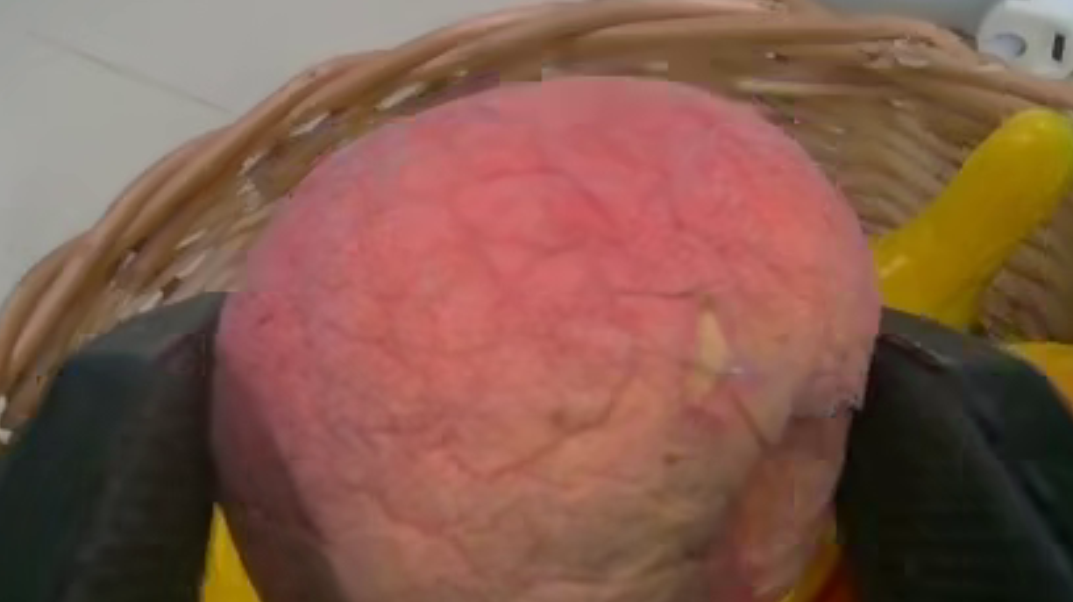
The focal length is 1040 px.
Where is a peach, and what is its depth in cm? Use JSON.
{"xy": [548, 335], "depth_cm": 7.1}
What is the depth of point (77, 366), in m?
0.082
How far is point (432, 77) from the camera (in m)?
0.208
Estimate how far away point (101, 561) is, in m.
0.064
